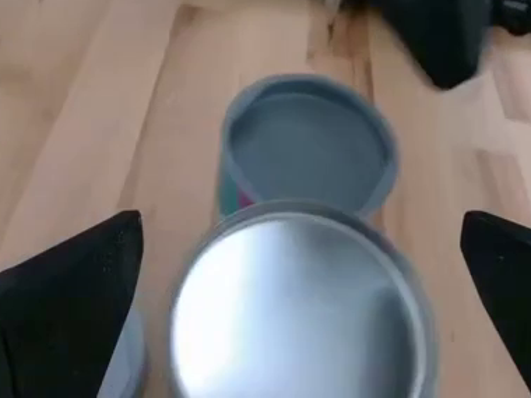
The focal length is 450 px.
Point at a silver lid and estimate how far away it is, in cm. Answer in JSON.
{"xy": [302, 312], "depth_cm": 11.4}
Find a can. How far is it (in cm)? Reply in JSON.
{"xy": [308, 147], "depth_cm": 16.7}
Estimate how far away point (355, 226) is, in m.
0.127
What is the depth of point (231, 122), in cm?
15.7
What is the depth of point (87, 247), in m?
0.081
